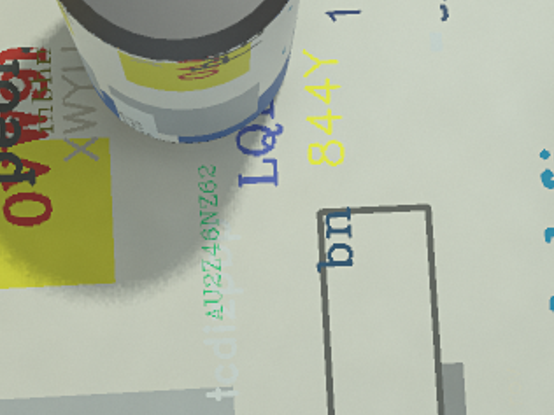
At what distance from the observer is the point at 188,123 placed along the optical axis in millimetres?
439

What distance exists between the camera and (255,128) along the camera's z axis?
47.8 cm

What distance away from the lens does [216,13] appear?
14.07 inches

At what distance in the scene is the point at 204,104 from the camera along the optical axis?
0.414 metres

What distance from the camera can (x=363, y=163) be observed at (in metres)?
0.478

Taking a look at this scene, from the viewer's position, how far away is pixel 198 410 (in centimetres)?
46.6
